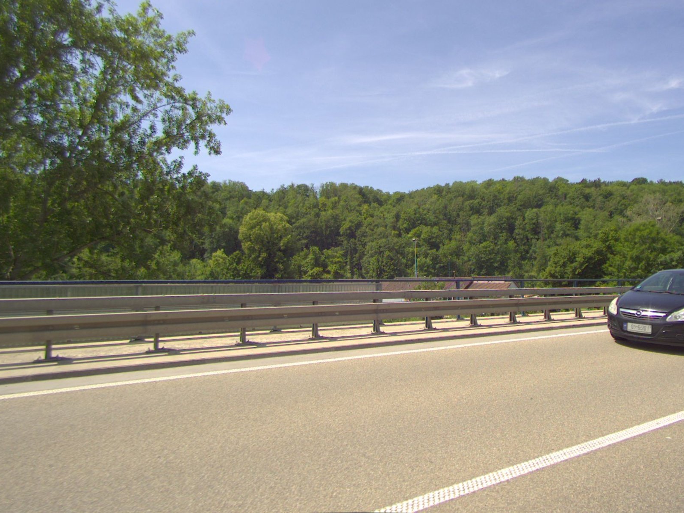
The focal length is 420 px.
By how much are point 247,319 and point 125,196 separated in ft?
60.9

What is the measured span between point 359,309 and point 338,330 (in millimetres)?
550

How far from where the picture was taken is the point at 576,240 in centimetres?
7137

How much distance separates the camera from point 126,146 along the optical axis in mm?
21379

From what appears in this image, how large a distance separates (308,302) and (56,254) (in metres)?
17.5

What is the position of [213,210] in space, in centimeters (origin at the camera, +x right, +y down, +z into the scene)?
(-638, -219, 2144)

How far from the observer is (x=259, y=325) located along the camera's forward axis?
27.3 ft

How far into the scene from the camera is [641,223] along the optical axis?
4699 centimetres

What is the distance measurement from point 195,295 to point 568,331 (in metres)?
7.24

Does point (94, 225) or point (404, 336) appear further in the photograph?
point (94, 225)

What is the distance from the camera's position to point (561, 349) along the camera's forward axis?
6802 mm

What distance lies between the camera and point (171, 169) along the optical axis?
2131 centimetres

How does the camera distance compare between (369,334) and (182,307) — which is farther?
(369,334)

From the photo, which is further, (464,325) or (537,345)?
(464,325)

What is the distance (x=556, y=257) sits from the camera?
73.6 metres

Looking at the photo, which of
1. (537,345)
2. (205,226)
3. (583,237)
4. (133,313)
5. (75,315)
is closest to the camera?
(75,315)

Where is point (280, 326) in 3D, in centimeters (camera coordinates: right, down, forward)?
(-121, 134, 843)

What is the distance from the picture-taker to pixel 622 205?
66761mm

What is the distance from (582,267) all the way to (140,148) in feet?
237

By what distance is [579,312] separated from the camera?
442 inches

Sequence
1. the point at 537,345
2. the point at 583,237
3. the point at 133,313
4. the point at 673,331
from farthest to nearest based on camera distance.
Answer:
the point at 583,237, the point at 673,331, the point at 537,345, the point at 133,313

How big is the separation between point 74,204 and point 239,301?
1855cm

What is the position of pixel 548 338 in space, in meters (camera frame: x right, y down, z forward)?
(3.91, 1.49, 7.76)
